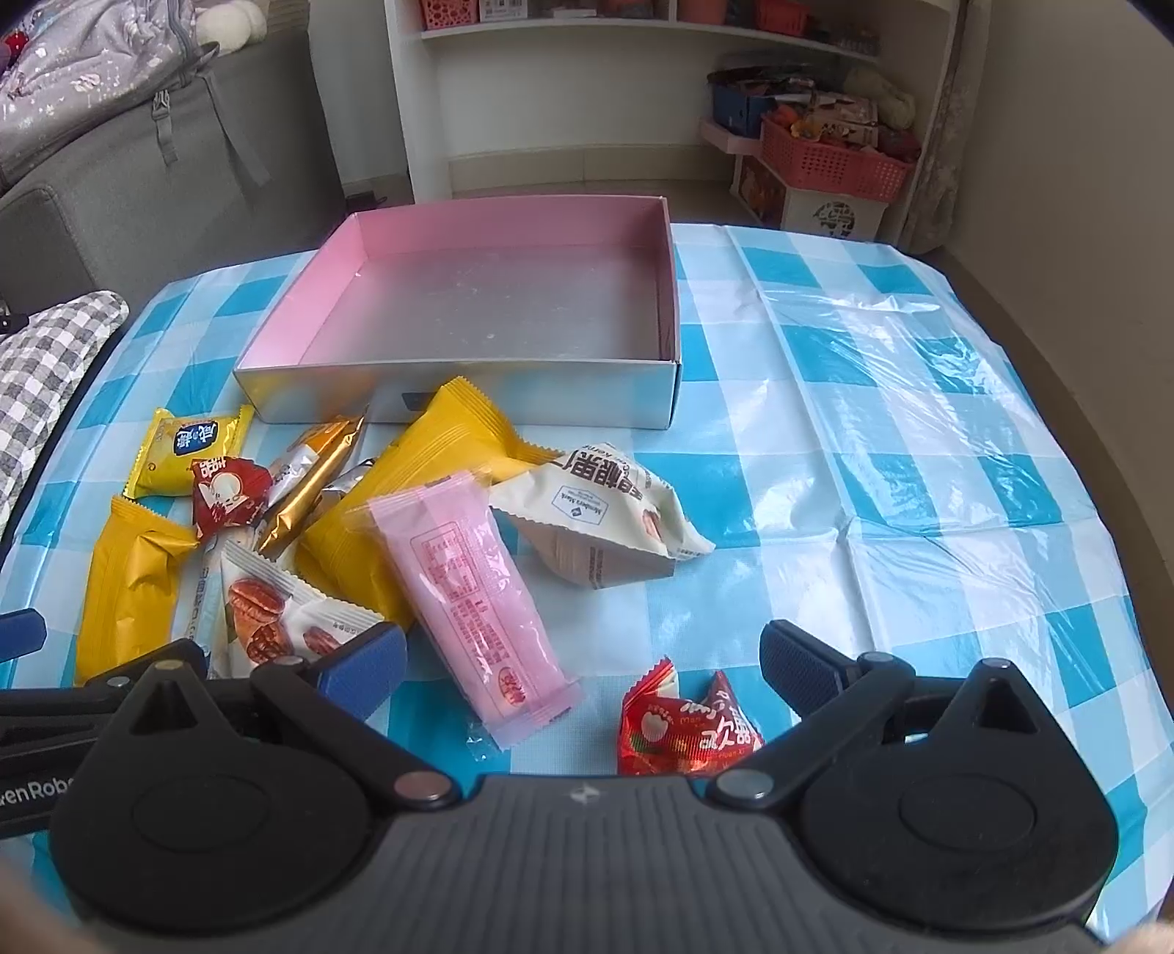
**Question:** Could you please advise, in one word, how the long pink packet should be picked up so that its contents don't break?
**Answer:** Gently

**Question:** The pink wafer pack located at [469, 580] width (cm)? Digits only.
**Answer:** 3.8

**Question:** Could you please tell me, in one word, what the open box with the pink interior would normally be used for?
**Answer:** Storage

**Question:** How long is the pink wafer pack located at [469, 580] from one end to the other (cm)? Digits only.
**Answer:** 9.9

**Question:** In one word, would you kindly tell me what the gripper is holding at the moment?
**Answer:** Nothing

